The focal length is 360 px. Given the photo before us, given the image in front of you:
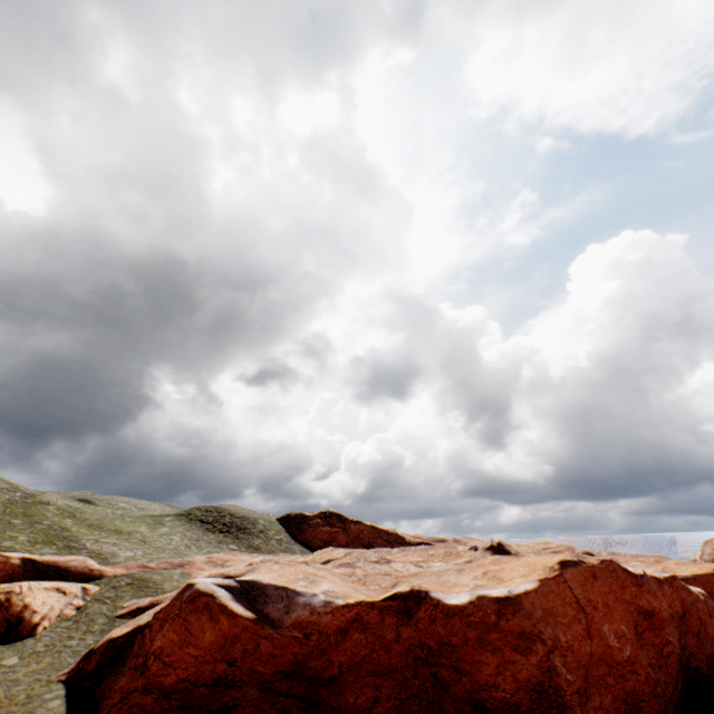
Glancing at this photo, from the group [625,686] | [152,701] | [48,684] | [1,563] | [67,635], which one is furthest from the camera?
[1,563]

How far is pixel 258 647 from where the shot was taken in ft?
54.0

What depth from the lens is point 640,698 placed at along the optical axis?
739 inches

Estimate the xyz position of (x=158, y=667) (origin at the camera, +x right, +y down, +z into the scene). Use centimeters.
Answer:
(-898, 1409, 1619)

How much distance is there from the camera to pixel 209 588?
17.3m

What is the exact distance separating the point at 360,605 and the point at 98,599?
21513mm

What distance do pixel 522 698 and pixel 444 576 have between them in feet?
24.8

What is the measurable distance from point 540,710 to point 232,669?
14.4 metres

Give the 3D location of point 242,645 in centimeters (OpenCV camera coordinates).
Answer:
(-528, 1332, 1648)

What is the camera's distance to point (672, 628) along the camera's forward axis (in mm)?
22109

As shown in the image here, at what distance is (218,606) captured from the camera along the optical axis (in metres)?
16.7

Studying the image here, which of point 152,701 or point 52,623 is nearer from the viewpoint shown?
point 152,701

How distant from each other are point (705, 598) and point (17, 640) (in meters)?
46.0

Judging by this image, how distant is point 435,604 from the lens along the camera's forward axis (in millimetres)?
17266

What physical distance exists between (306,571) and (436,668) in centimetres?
839

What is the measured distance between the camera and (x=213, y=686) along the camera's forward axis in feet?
53.7

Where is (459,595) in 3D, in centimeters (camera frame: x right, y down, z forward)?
(504, 1175, 1761)

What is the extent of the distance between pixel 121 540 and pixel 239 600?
32.0 metres

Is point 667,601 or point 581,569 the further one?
point 667,601

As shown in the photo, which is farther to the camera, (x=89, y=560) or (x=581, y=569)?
(x=89, y=560)

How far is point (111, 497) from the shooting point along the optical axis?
7825cm

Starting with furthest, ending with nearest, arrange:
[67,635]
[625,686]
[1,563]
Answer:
[1,563]
[67,635]
[625,686]

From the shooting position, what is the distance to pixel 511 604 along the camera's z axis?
55.6 ft
